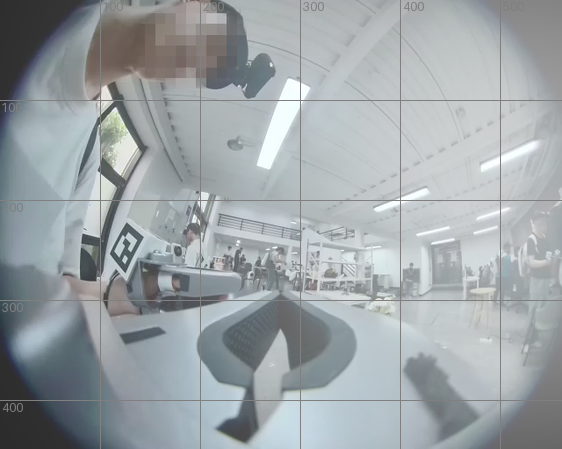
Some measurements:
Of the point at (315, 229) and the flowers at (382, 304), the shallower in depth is the flowers at (382, 304).
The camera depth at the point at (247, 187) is 306 centimetres.
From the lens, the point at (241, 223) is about 607 centimetres away.
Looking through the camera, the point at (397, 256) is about 485 centimetres away.
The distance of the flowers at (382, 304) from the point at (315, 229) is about 566 centimetres.
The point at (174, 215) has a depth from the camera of 185 centimetres.
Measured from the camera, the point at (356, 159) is 184 centimetres away.
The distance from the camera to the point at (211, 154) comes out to 209 centimetres.
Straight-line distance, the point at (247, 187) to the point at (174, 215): 172 centimetres.
